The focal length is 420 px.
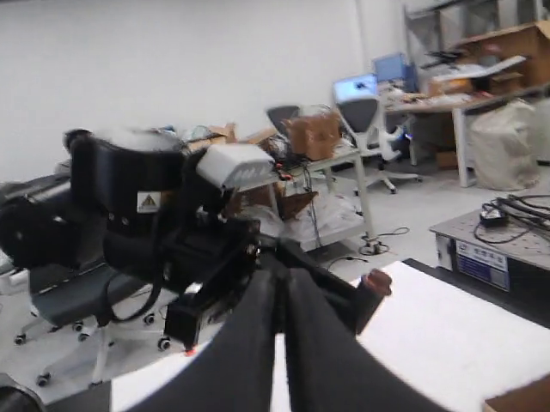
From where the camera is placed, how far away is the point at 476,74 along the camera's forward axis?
3038 millimetres

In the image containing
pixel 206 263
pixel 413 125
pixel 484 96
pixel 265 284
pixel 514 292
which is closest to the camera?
pixel 265 284

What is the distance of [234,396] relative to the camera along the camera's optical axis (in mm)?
62

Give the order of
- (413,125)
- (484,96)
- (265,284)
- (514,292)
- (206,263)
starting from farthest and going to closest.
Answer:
(413,125) > (484,96) > (514,292) > (206,263) > (265,284)

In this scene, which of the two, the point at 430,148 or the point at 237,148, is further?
the point at 430,148

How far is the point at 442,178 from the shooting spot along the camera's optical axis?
3.469m

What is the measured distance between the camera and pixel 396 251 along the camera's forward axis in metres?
2.400

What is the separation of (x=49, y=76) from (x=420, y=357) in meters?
3.497

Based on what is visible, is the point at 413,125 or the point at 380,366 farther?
the point at 413,125

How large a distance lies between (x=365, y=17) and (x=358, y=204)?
2049mm

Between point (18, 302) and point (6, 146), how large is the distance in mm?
1183

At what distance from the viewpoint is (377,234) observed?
8.900 feet

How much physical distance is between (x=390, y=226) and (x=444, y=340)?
2237 millimetres

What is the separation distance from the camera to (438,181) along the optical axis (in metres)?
3.421

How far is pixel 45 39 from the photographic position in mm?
3223

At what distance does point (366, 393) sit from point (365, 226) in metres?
2.535

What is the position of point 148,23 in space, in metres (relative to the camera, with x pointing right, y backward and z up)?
(-1.053, -3.419, 1.323)

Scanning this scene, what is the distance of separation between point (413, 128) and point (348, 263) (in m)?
1.677

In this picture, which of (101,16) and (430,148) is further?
(430,148)

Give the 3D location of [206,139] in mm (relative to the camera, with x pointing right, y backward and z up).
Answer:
(-489, -2857, 325)

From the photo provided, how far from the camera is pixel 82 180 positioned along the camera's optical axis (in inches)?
11.48

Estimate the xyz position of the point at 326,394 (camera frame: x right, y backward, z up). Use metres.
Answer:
(0.007, -0.064, -0.031)

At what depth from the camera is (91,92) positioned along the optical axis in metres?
3.377
